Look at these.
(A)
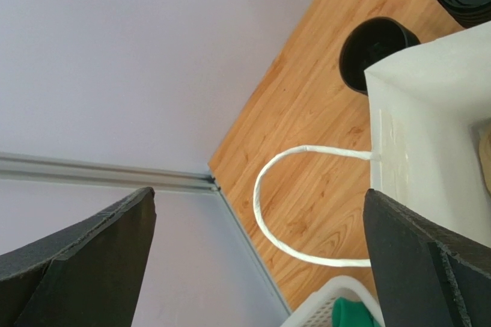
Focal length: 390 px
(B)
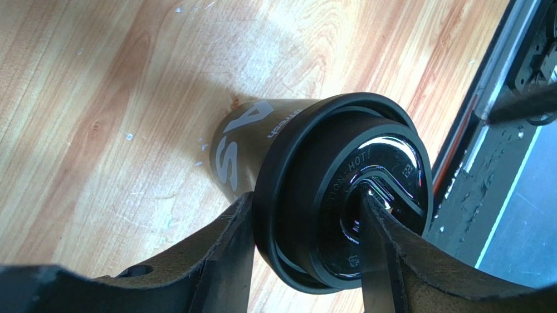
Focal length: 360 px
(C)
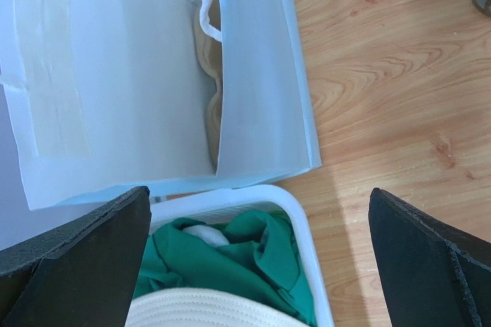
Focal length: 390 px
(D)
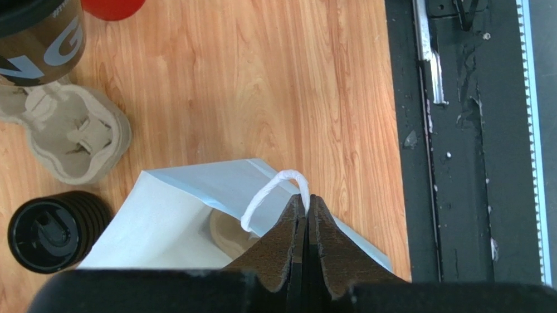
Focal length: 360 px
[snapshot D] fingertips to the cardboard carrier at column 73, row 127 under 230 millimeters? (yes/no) no
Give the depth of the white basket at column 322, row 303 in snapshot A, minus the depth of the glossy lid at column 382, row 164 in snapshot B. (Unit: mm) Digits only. 349
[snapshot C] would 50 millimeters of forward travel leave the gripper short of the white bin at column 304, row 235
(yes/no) yes
